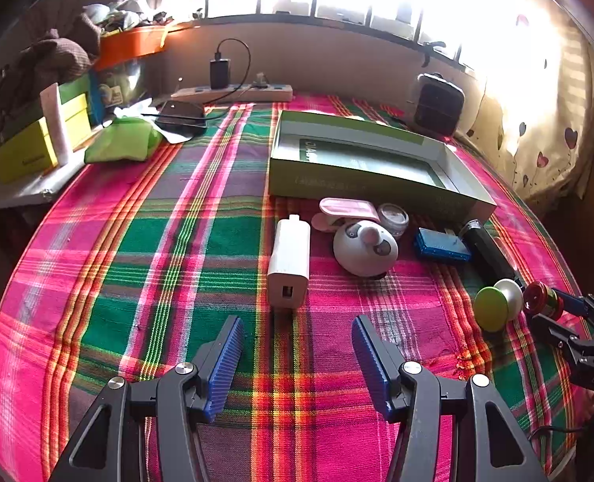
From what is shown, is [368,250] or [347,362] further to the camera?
[368,250]

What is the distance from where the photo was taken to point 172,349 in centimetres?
11.0

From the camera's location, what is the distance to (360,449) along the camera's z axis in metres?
0.083

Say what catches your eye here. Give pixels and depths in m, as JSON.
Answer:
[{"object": "smooth white charger", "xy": [289, 262], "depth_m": 0.118}]

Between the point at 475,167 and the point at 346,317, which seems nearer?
the point at 346,317

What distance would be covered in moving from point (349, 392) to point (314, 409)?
0.020 m

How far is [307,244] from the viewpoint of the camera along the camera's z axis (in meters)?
0.132

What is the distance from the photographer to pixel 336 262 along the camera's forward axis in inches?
6.45

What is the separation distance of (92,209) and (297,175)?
204 mm

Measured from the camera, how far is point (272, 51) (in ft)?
1.571

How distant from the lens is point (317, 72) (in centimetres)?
51.6

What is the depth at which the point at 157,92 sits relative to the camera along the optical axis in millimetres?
503

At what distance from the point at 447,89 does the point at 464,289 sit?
0.423 meters

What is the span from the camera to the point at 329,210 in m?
0.165

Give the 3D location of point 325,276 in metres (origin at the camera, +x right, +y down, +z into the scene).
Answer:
(0.018, 0.023, 0.155)

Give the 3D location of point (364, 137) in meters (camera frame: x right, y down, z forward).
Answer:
(0.090, -0.141, 0.301)

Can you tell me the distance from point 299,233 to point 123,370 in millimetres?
128

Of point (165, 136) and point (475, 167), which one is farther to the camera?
point (475, 167)
